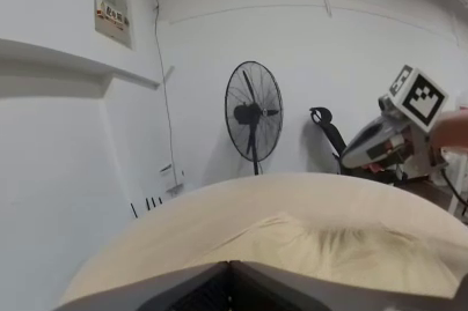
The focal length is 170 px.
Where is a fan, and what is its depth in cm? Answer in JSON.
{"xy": [251, 93], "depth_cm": 119.5}
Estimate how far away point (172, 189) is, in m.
1.608
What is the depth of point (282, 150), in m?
1.697
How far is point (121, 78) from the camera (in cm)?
98.7
